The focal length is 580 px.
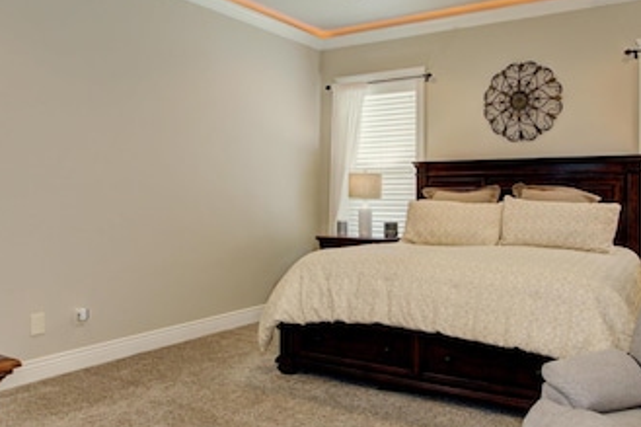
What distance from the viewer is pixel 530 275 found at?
9.63 feet

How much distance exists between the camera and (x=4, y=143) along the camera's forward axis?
11.6 feet

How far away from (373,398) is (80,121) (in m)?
2.59

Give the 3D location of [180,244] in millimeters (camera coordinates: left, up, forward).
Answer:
(1091, -243, 4635)

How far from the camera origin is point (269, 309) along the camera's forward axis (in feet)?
12.1

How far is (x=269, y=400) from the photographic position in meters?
3.30

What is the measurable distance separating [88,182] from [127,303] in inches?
35.6

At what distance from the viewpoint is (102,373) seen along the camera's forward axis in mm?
3825

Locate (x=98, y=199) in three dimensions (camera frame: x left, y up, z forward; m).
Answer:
(1.50, 0.09, 4.04)

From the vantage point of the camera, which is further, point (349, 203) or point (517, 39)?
point (349, 203)

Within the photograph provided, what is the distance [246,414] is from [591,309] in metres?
1.83

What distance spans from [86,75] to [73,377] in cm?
196

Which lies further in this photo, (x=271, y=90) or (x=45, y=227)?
(x=271, y=90)

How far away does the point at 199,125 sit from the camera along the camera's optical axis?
4758mm

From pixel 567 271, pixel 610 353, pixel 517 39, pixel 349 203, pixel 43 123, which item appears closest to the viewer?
pixel 610 353

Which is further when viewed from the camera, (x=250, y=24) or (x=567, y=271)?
(x=250, y=24)

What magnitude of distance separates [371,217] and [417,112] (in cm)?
110

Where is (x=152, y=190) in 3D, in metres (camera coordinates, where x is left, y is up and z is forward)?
(1.24, 0.18, 4.40)

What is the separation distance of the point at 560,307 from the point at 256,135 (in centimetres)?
333

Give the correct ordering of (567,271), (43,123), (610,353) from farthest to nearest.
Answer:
(43,123) > (567,271) > (610,353)

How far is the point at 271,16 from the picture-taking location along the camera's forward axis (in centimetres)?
534

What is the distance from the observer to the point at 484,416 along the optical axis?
3020mm

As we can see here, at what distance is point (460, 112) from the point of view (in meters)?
5.21
